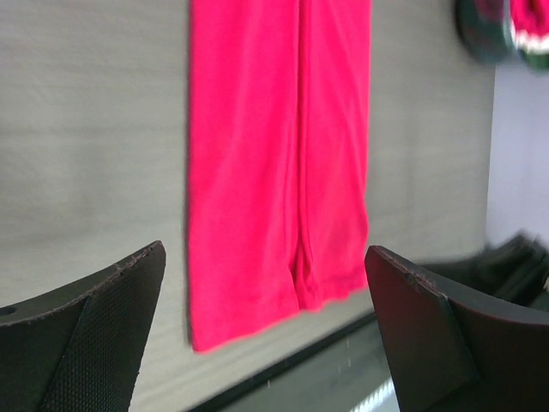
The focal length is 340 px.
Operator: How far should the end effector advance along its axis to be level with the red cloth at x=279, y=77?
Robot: I'd say 20 cm.
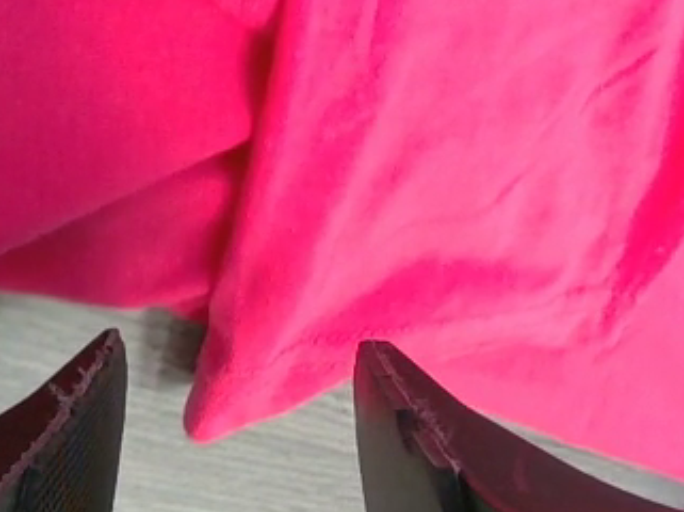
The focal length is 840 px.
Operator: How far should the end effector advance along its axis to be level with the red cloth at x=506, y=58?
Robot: I'd say 7 cm.
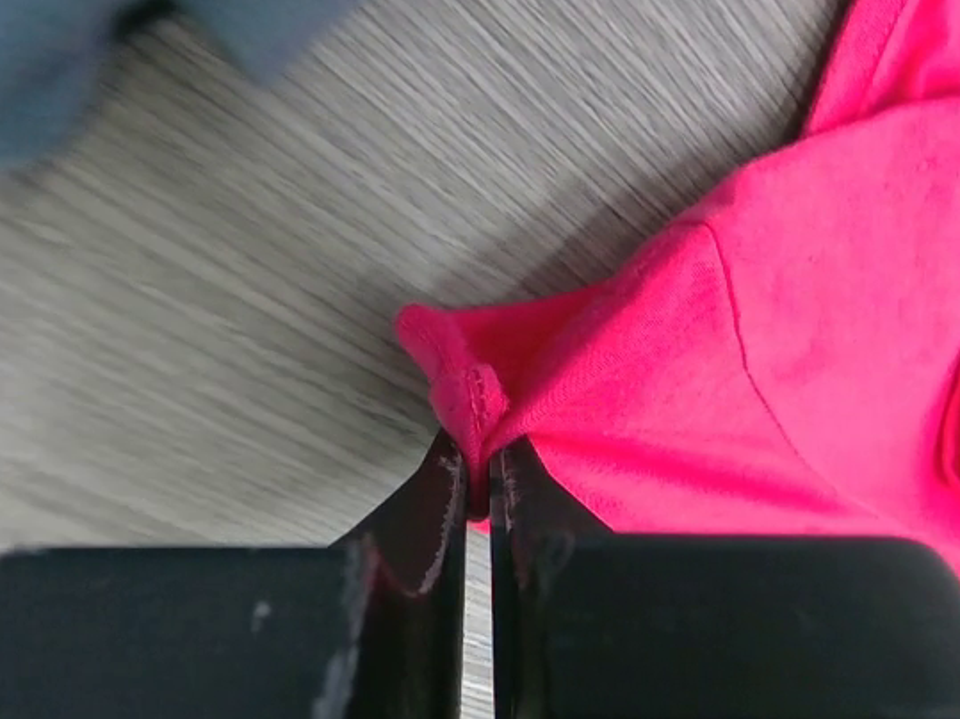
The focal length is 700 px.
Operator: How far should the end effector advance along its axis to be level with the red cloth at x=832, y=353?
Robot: I'd say 4 cm.
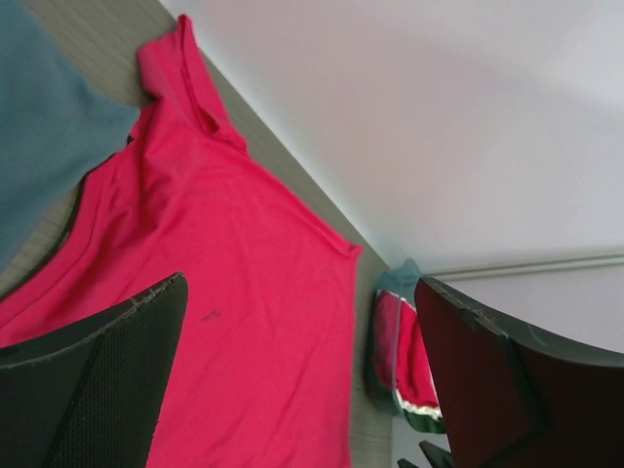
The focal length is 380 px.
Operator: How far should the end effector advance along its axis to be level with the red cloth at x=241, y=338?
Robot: I'd say 13 cm.
